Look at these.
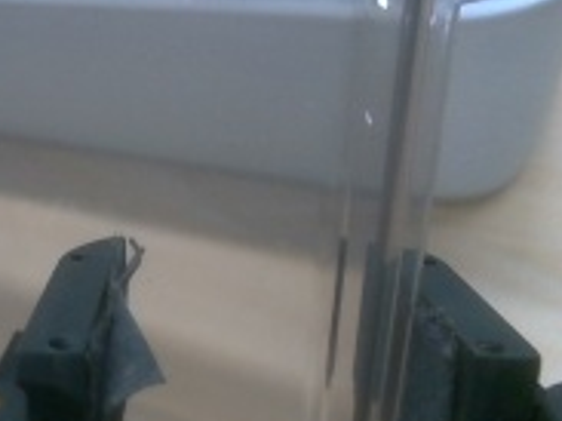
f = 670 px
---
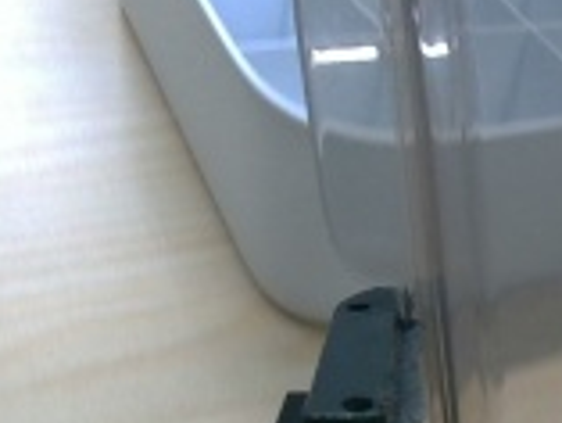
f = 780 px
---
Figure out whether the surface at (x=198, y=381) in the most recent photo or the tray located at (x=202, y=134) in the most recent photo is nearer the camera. The surface at (x=198, y=381) in the most recent photo
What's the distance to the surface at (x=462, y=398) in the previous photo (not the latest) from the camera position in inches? 3 inches
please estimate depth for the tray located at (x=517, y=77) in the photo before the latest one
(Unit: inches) 8 inches
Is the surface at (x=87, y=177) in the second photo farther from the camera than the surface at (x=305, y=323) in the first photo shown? Yes
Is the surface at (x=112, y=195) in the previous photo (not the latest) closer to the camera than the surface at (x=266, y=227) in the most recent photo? No
